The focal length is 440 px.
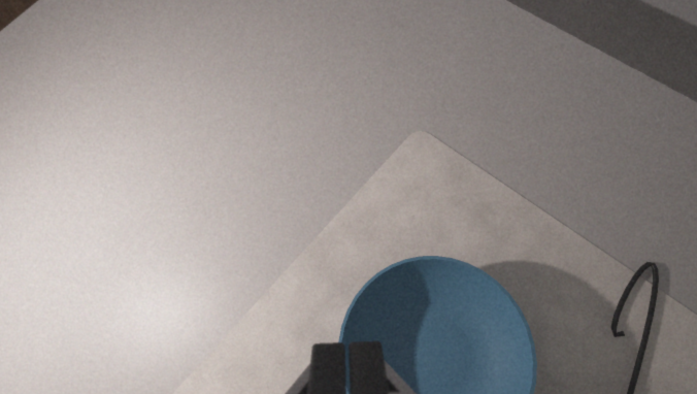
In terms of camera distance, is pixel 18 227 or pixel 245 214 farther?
pixel 18 227

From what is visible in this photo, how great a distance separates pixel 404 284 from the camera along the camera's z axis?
1.350ft

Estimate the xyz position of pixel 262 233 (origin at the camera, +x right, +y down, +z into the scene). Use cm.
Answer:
(-9.5, 4.0, 48.7)

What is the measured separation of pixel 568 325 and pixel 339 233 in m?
0.23

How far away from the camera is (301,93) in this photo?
0.54 meters

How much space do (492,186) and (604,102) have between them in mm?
148

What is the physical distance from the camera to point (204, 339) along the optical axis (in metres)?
0.46

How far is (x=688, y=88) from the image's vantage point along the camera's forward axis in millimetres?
608

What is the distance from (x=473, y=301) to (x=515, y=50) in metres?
0.29

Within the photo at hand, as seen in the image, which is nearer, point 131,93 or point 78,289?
point 78,289

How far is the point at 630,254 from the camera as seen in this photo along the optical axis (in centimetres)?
39.5

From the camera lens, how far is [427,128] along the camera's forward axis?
0.49 m

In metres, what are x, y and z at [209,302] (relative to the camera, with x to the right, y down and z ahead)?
(-0.147, 0.112, 0.473)

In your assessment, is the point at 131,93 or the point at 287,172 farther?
the point at 131,93

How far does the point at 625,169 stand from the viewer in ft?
1.38

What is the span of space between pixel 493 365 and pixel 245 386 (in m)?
0.23

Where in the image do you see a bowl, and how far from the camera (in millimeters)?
[447,335], 403 millimeters

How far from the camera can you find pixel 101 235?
1.759ft
